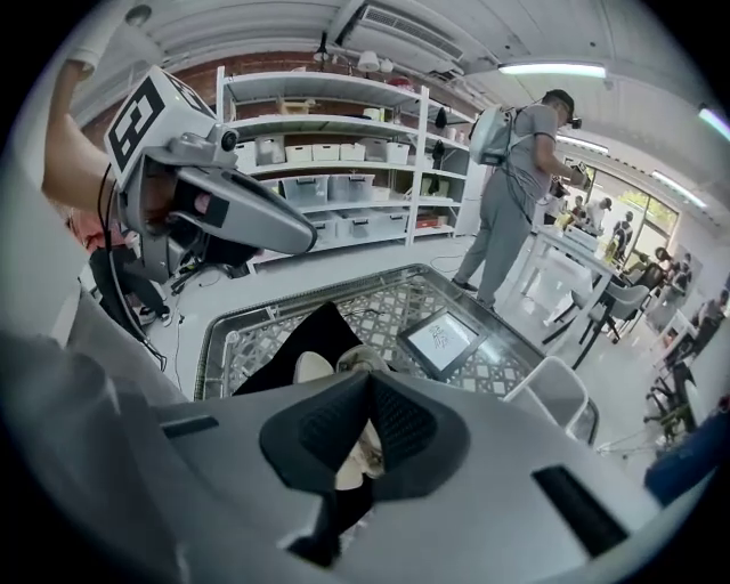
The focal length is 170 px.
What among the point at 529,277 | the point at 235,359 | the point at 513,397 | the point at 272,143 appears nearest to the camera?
the point at 513,397

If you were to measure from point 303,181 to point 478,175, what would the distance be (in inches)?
102.55

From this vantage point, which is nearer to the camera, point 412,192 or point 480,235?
point 480,235

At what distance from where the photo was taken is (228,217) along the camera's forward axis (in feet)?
0.251

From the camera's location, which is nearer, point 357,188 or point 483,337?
point 483,337

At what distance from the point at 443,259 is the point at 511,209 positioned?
4.259 feet

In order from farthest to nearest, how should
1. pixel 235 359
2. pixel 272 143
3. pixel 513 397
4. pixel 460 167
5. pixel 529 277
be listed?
1. pixel 460 167
2. pixel 529 277
3. pixel 272 143
4. pixel 235 359
5. pixel 513 397

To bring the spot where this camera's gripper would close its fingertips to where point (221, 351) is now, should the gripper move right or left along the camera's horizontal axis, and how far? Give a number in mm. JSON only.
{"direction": "left", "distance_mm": 293}

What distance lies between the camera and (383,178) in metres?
2.209

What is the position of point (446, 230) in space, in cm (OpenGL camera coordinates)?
(121.1, 90.1, -253.3)

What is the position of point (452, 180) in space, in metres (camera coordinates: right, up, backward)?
(1.268, 1.660, -2.264)

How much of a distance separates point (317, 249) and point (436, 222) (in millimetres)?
1873

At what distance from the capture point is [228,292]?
1.379m

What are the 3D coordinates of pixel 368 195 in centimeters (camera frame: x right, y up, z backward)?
(-2.0, 99.3, -171.9)

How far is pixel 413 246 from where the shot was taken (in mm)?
2252

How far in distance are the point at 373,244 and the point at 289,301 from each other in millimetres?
1947

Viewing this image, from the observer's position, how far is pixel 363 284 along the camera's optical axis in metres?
0.447

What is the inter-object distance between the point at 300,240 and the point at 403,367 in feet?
0.858

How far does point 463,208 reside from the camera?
7.928 ft

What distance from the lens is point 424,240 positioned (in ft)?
8.079

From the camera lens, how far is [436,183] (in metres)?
1.880

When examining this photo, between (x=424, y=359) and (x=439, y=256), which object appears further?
(x=439, y=256)

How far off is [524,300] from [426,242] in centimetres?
148.9

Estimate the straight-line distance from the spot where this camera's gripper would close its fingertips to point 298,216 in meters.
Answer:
0.114

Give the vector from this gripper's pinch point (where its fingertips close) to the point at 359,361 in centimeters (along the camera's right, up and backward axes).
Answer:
(-0.9, -5.4, -13.0)

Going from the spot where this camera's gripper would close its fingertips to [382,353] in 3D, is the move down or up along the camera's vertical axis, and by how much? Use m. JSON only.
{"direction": "down", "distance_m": 0.068}

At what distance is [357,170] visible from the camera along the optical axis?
1.852 metres
